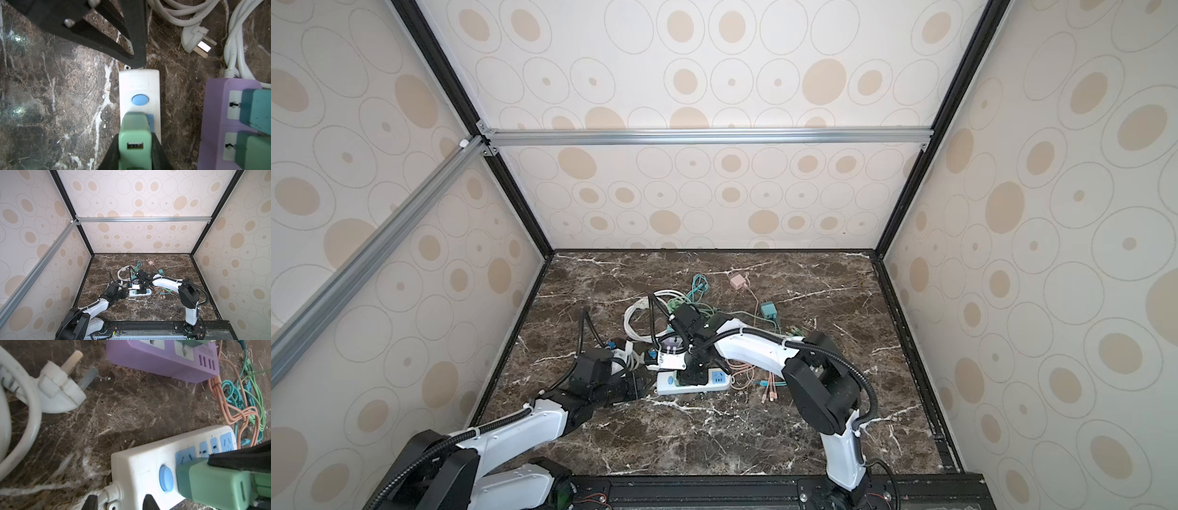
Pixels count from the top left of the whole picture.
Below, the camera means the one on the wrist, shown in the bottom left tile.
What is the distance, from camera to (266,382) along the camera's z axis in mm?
478

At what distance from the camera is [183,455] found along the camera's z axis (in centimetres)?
15.1

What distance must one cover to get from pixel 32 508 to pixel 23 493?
0.01 metres

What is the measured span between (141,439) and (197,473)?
0.06 metres

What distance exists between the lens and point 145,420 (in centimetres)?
16.5

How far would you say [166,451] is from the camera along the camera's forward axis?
0.14m

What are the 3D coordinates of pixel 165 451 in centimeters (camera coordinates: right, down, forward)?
(2.6, 2.1, 13.7)

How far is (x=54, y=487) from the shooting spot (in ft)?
0.34

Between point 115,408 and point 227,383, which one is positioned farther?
point 227,383

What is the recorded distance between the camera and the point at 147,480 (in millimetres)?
120

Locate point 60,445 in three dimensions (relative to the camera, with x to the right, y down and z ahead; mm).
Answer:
(-56, 14, 108)

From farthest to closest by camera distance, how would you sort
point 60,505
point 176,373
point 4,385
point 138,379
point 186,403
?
point 186,403
point 176,373
point 138,379
point 60,505
point 4,385

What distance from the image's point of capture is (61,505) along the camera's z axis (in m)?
0.11

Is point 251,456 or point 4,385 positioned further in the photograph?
point 251,456

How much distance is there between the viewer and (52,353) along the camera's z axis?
4.31 inches

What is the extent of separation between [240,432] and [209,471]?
196 mm

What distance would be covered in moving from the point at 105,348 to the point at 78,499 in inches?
4.93
